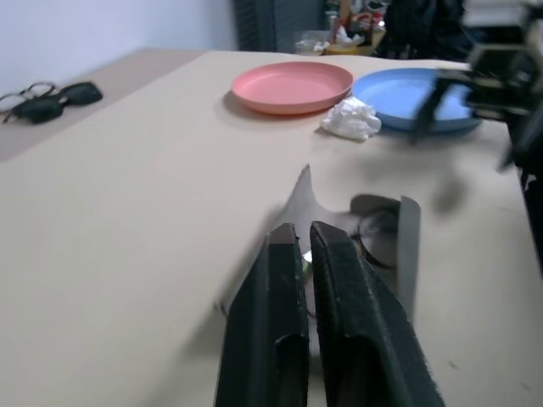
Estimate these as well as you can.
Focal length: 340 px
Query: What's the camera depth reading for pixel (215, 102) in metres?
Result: About 0.555 m from the camera.
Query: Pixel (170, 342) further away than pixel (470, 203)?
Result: no
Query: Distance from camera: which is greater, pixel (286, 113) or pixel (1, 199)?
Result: Pixel (286, 113).
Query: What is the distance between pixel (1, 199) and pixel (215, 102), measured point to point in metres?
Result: My estimate is 0.324 m.
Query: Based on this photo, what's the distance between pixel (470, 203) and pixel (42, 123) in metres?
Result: About 0.637 m, straight-line.
